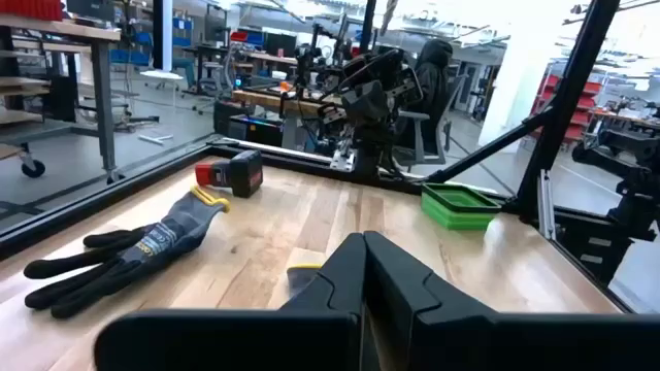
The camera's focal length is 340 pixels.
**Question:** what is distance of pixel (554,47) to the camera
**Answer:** 442.6 centimeters from the camera.

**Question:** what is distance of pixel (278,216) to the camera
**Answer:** 53.6 centimeters from the camera.

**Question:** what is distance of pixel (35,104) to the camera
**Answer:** 231.6 centimeters from the camera.

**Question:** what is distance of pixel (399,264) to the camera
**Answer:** 7.8 centimeters from the camera.

